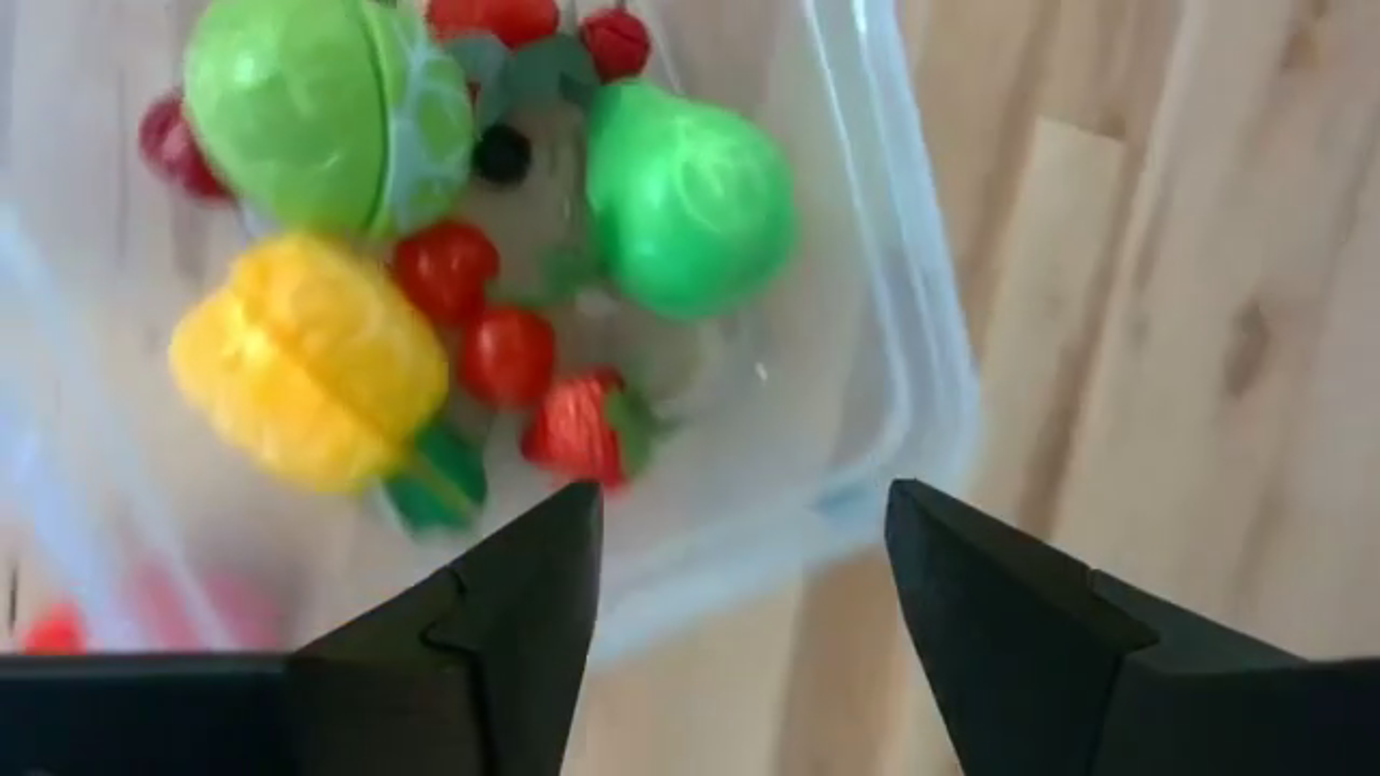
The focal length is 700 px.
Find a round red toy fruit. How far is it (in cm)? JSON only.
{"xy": [509, 335], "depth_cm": 16.3}
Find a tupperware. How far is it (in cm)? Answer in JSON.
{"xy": [816, 386], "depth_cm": 21.1}
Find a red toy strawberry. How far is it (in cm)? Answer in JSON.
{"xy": [169, 149], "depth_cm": 14.8}
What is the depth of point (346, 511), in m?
0.18
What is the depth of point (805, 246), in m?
0.20
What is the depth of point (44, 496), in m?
0.17
